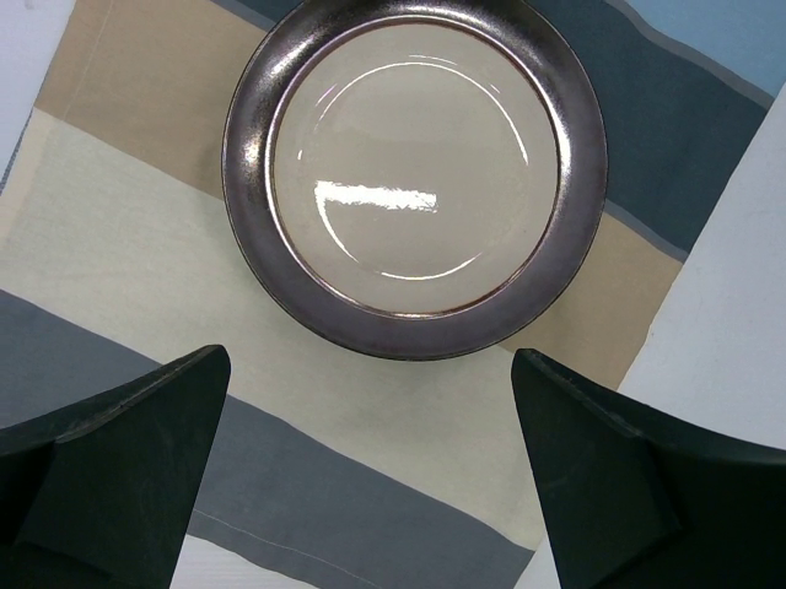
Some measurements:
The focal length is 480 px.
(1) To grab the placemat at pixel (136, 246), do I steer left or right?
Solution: left
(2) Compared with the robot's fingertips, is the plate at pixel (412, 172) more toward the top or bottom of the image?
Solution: top
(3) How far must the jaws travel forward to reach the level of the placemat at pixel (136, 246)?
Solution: 0.131 meters
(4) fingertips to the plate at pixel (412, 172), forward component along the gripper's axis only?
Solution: 0.164 meters
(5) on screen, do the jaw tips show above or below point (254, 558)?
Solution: above
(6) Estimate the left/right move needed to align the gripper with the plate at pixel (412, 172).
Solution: right 0.019 meters
